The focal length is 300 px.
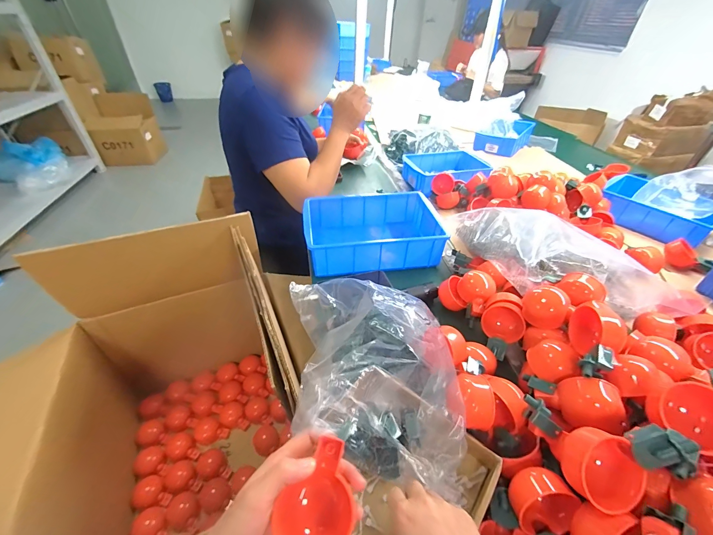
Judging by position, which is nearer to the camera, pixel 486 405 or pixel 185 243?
pixel 486 405

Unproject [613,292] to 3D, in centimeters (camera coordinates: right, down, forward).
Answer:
(42.3, 4.1, 50.0)

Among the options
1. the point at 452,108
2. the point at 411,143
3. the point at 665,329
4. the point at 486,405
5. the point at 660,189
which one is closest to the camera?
the point at 486,405

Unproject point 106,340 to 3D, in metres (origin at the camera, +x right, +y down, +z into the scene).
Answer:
(-0.572, 0.168, 0.693)

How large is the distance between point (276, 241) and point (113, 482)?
2.230 ft

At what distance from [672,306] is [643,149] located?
2.02 meters

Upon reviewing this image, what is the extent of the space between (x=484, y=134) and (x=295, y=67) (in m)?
0.80

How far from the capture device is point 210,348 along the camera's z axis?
856 millimetres

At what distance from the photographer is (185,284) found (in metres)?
0.72

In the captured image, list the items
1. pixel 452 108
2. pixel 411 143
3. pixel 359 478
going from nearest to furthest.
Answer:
pixel 359 478, pixel 411 143, pixel 452 108

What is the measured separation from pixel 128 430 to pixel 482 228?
928 mm

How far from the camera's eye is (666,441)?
26.3 centimetres

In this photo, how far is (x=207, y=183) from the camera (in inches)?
57.18

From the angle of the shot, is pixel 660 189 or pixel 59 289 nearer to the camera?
pixel 59 289

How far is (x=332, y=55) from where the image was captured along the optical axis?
87.9 centimetres

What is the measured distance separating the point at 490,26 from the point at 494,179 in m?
1.13

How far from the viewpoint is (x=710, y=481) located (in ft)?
0.89

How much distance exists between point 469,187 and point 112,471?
3.465 ft

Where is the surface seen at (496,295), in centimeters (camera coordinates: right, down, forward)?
(24.4, 4.9, 52.8)

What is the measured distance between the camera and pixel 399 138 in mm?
1197

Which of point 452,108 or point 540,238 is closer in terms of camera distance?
point 540,238

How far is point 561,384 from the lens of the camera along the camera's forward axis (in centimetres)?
36.4

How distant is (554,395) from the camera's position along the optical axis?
362 mm
